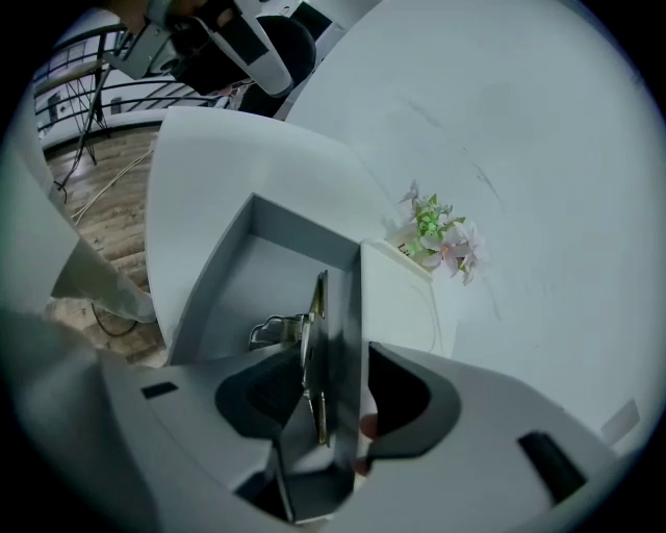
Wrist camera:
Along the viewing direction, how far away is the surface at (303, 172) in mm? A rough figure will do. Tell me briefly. About 290 millimeters from the camera.
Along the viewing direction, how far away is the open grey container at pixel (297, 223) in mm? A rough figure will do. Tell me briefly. About 148 millimeters from the camera.
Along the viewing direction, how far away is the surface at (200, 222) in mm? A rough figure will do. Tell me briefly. About 139 millimeters from the camera.
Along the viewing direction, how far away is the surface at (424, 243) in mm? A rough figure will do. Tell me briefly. About 232 millimeters from the camera.
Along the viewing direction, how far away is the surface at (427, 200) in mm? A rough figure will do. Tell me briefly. About 305 millimeters from the camera.
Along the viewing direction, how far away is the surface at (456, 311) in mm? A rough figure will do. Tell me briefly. About 463 millimeters from the camera.
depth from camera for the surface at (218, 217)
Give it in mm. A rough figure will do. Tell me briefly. 154 millimeters, roughly.
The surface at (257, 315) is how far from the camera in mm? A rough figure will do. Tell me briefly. Close to 130 millimeters.
